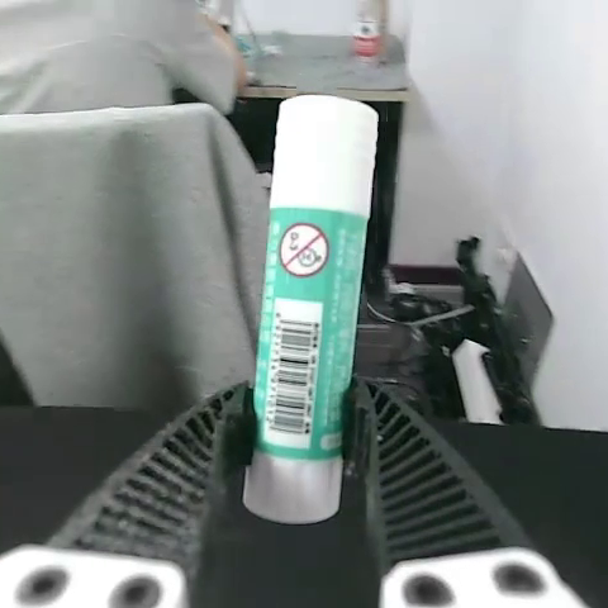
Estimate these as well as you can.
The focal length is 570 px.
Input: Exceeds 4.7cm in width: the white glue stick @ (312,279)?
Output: nope
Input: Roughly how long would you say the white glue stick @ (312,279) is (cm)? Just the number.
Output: 9.6
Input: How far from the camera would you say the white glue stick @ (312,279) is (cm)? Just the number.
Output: 12.6
